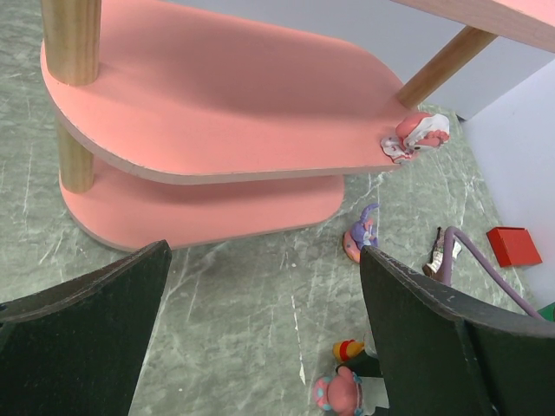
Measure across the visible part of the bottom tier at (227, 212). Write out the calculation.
Physical span ≈ 32.9 cm
Edges: (65, 202), (324, 219)
Span in the image = √((324 - 65)² + (219 - 202)²) = 260 px
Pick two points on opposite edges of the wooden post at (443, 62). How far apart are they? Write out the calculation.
Physical span ≈ 2.8 cm
Edges: (436, 55), (453, 74)
Span in the image = √((453 - 436)² + (74 - 55)²) = 25 px
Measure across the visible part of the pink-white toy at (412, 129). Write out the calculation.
Physical span ≈ 3.7 cm
Edges: (407, 117), (422, 150)
Span in the image = √((422 - 407)² + (150 - 117)²) = 36 px
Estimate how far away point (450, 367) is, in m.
0.071
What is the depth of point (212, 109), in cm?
27.2
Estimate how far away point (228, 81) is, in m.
0.295
